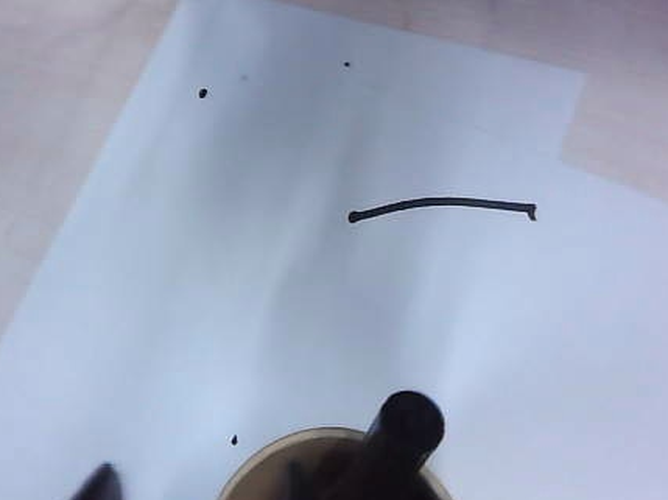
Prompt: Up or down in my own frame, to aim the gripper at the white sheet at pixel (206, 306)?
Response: down

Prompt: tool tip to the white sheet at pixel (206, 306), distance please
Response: 0.230 m

